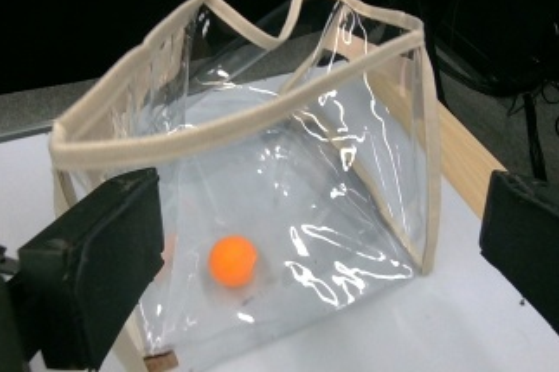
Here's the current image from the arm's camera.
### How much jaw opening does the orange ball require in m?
Approx. 0.040m.

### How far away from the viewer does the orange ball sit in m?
Approx. 0.319m.

